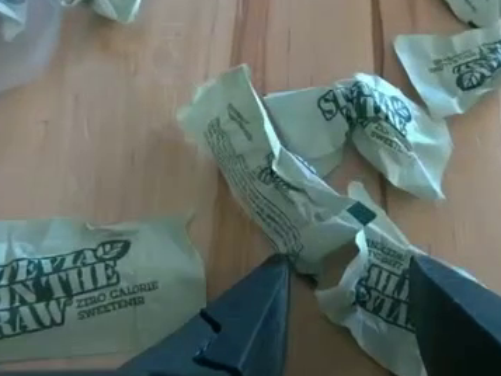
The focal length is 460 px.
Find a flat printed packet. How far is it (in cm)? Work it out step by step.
Location: (59, 289)
Opposite edges: (40, 219), (44, 358)
Apparent size = √((44 - 40)² + (358 - 219)²) = 139 px
True size ≈ 3.1 cm
Depth = focal length × true size / apparent size = 460 × 3.1 / 139 = 10.3 cm
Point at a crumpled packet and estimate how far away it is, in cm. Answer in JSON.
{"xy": [381, 282], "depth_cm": 10.9}
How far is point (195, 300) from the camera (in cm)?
10.6
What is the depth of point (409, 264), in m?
0.110
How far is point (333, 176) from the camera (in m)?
0.123
